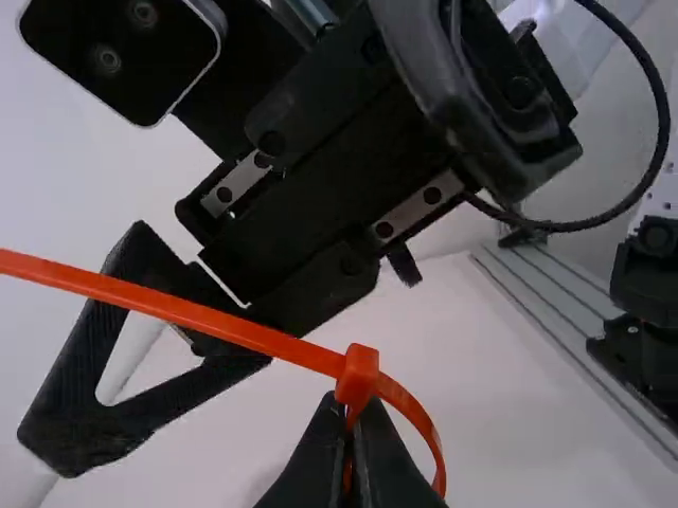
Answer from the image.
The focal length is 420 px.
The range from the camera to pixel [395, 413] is 504 mm.
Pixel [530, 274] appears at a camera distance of 693 mm.
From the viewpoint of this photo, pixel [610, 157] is 836 mm away.
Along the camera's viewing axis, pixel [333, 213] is 136 mm out.
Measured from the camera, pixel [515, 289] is 671 mm away.
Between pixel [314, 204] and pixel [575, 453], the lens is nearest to pixel [314, 204].
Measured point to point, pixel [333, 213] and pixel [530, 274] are 640 mm apart.
